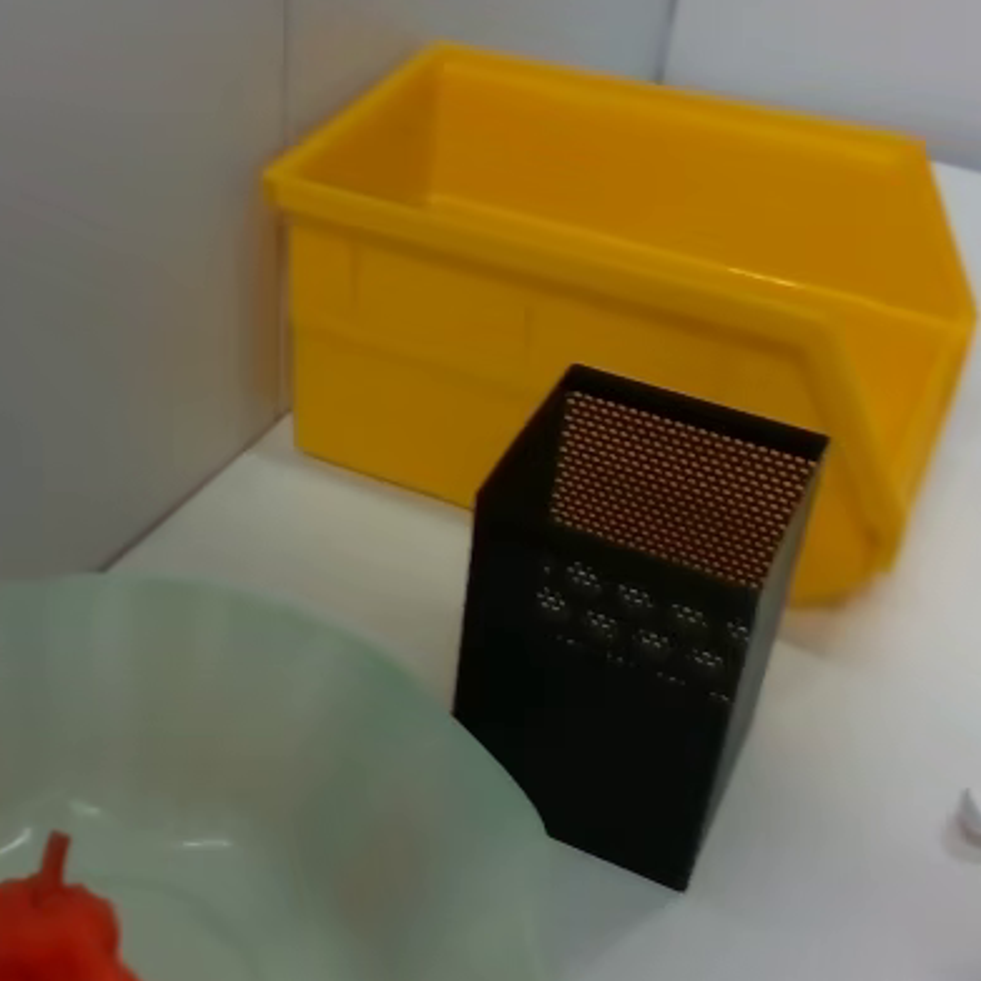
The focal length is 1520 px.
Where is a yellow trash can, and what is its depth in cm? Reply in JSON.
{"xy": [623, 277], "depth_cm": 45.4}
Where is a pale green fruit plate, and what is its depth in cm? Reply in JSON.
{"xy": [232, 688], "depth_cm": 41.7}
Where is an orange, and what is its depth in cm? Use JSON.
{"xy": [28, 967], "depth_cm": 31.6}
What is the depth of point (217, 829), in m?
0.42
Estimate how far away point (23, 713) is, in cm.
41.5
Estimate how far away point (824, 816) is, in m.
0.44
